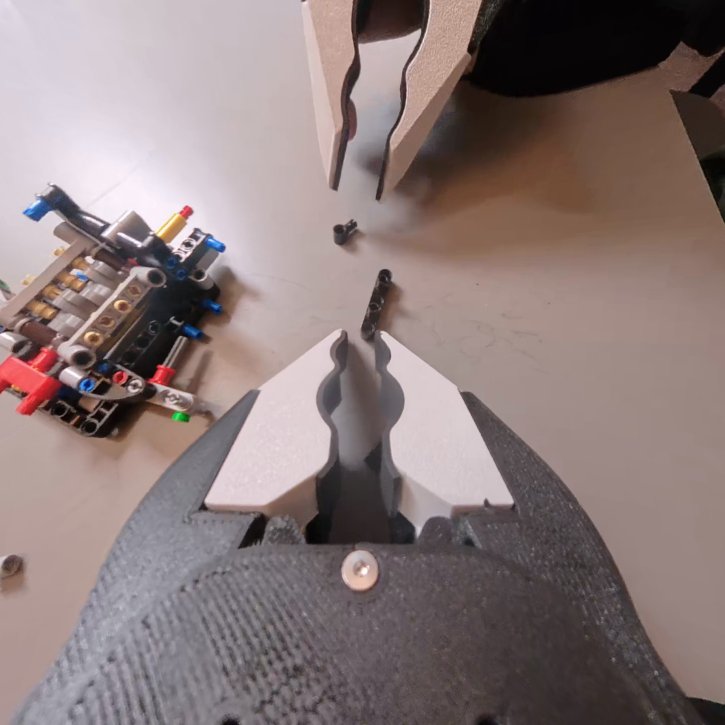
Query: So is pixel (243, 144) further from the camera than 30 centimeters, would you say?
1) No
2) Yes
Result: 1
Query: What's the z-distance of pixel (208, 47) from the camera?
1) 21.7 centimeters
2) 46.0 centimeters
Result: 1
Query: Find out if pixel (543, 155) is farther than 15 centimeters from the camera
1) No
2) Yes
Result: 2
